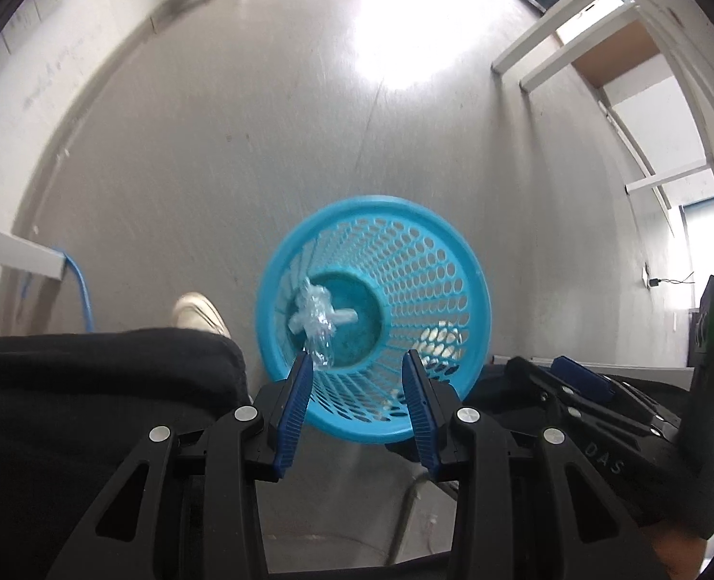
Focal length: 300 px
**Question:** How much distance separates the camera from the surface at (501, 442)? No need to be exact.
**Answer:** 65 mm

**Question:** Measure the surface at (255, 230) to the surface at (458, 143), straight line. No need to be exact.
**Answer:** 547 mm

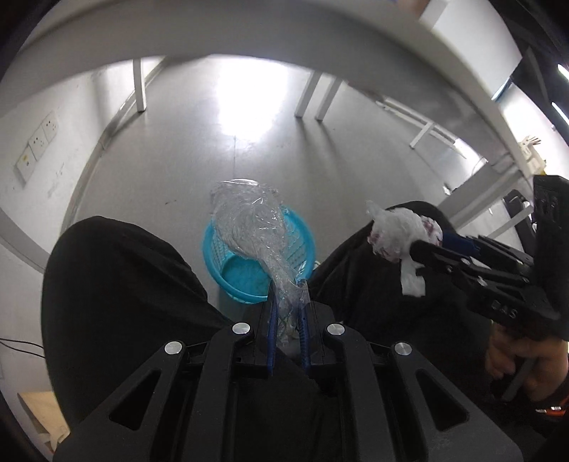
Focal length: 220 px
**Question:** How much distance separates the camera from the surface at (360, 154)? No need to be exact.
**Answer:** 1221 mm

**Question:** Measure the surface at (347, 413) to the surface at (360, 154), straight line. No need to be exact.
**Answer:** 1371 mm

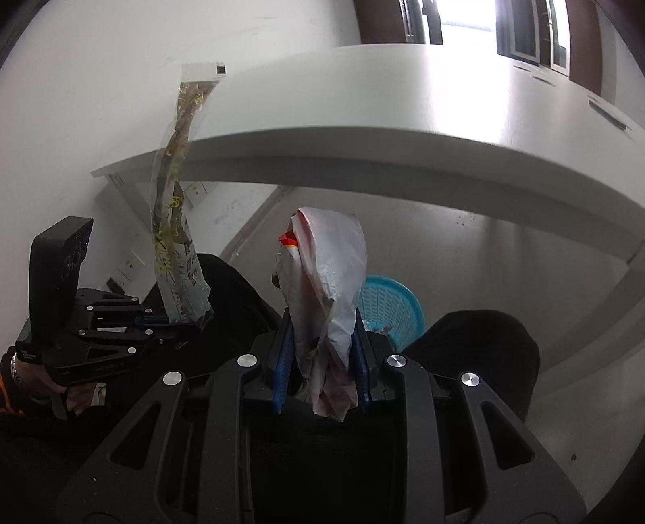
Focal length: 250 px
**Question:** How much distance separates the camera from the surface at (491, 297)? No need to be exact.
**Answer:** 778 mm

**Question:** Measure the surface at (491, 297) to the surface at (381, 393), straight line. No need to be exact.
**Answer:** 949 mm

